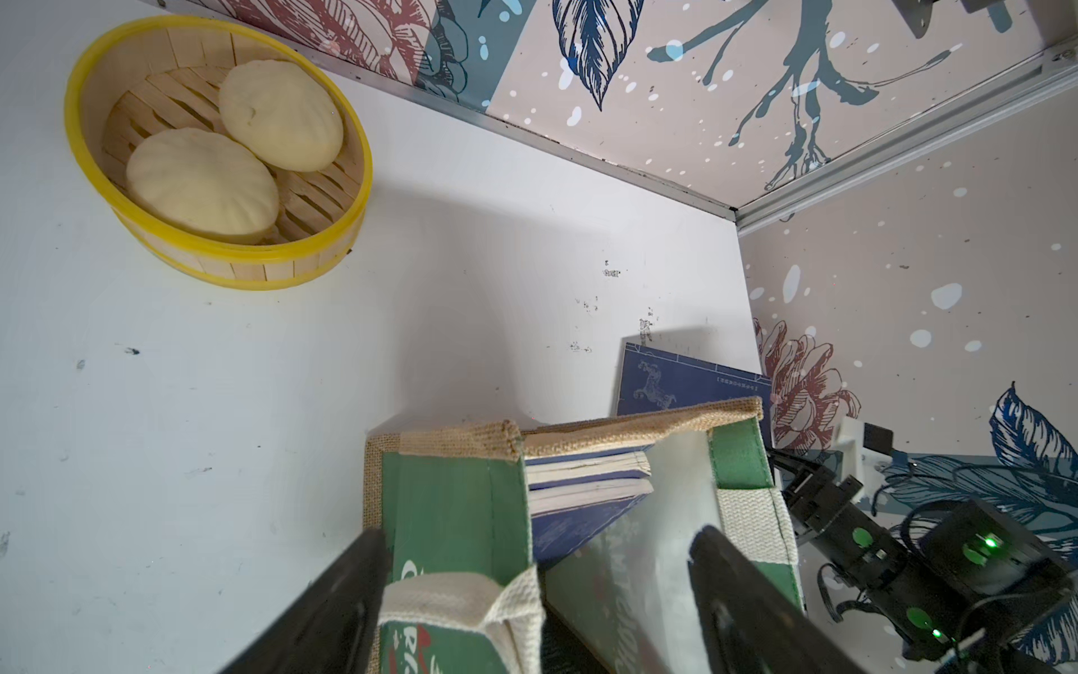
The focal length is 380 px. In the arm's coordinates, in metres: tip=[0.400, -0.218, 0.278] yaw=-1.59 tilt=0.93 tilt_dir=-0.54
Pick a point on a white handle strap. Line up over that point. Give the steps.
White handle strap: pixel (466, 602)
Spot straight below the gripper: (356, 482)
Error right in the image ≈ 0.003 m
Error up in the image ≈ -0.025 m
Image right, in the arm's axes = (cos(yaw), sin(yaw)) = (cos(-1.59), sin(-1.59)) = (-0.019, -1.000)
Image up, in the arm's axes = (-sin(yaw), cos(yaw)) = (1.000, -0.019)
Move = error right × image right + error up × image up = 0.003 × (-0.019, -1.000) + (-0.025) × (1.000, -0.019) = (-0.025, -0.003) m
Target = tip + move = (0.400, -0.218) + (-0.025, -0.003) = (0.375, -0.221) m
Distance to move = √((-0.025)² + (-0.003)²) = 0.025 m
Already lined up (within 0.02 m)? 0.025 ≥ 0.02, so no
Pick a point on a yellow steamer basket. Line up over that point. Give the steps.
Yellow steamer basket: pixel (147, 76)
Spot straight below the gripper: (356, 482)
Error right in the image ≈ -0.171 m
Error up in the image ≈ 0.255 m
Image right, in the arm's axes = (cos(yaw), sin(yaw)) = (cos(-1.59), sin(-1.59)) = (-0.019, -1.000)
Image up, in the arm's axes = (-sin(yaw), cos(yaw)) = (1.000, -0.019)
Move = error right × image right + error up × image up = -0.171 × (-0.019, -1.000) + 0.255 × (1.000, -0.019) = (0.258, 0.166) m
Target = tip + move = (0.400, -0.218) + (0.258, 0.166) = (0.658, -0.052) m
Distance to move = √(0.258² + 0.166²) = 0.307 m
Already lined up (within 0.02 m)? 0.307 ≥ 0.02, so no
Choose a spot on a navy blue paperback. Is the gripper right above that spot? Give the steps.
Navy blue paperback: pixel (668, 380)
Spot straight below the gripper: (356, 482)
Error right in the image ≈ 0.366 m
Error up in the image ≈ 0.108 m
Image right, in the arm's axes = (cos(yaw), sin(yaw)) = (cos(-1.59), sin(-1.59)) = (-0.019, -1.000)
Image up, in the arm's axes = (-sin(yaw), cos(yaw)) = (1.000, -0.019)
Move = error right × image right + error up × image up = 0.366 × (-0.019, -1.000) + 0.108 × (1.000, -0.019) = (0.101, -0.368) m
Target = tip + move = (0.400, -0.218) + (0.101, -0.368) = (0.501, -0.586) m
Distance to move = √(0.101² + (-0.368)²) = 0.382 m
Lined up (within 0.02 m)? 0.382 ≥ 0.02, so no
